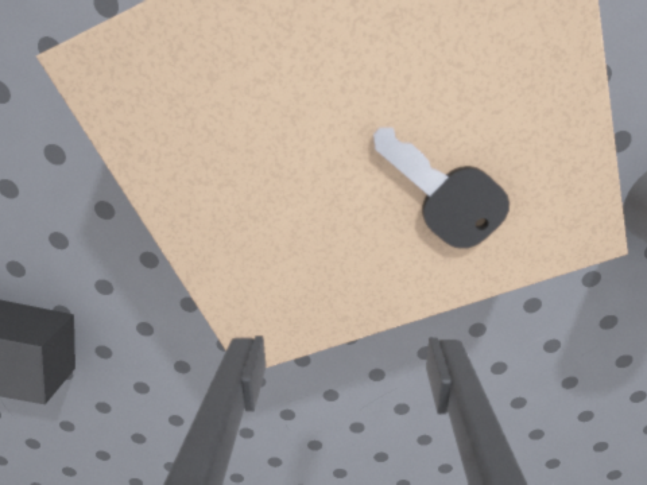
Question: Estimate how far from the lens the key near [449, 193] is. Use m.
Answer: Roughly 0.118 m

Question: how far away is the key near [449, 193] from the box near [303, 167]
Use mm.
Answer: Roughly 43 mm

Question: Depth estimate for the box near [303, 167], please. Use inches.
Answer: Roughly 4.8 in

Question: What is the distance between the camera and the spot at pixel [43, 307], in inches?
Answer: Roughly 8.9 in

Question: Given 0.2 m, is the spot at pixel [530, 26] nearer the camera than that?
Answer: Yes

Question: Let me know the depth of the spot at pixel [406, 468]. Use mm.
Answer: Roughly 270 mm

